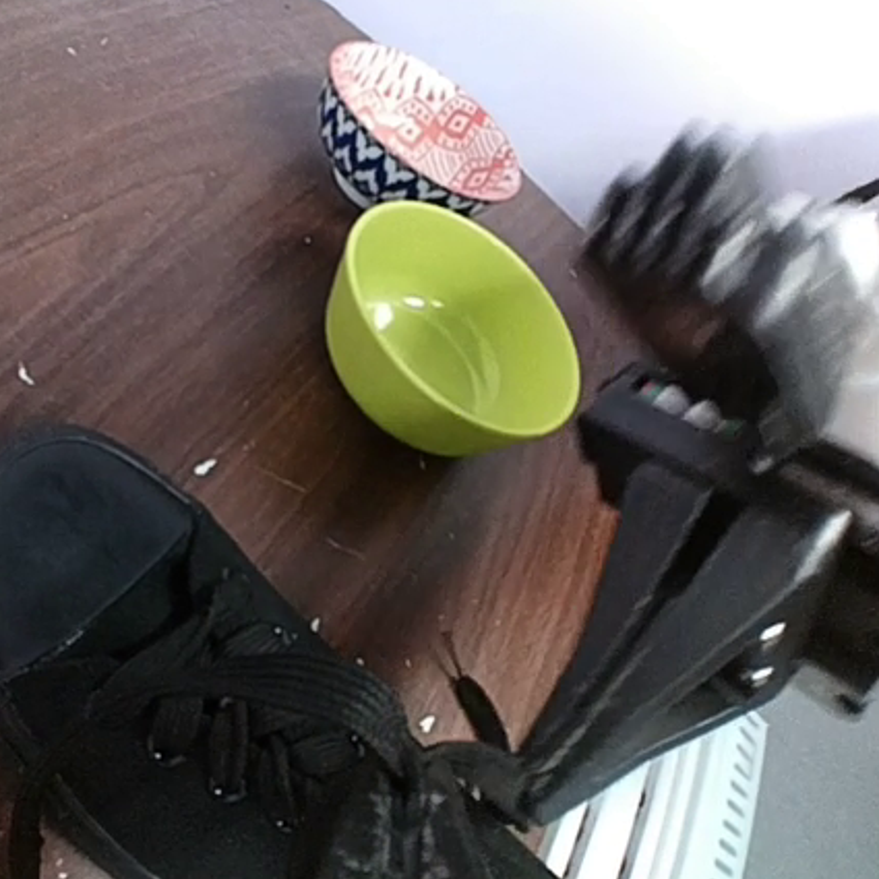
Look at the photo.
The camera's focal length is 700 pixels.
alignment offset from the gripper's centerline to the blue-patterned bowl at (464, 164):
Right by 33 mm, up by 71 mm.
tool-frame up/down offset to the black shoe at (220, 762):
Down by 39 mm.
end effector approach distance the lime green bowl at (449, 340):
241 mm.
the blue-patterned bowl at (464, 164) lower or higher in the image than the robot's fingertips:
Higher.
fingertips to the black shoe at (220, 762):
66 mm.
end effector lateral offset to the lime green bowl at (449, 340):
Right by 21 mm.
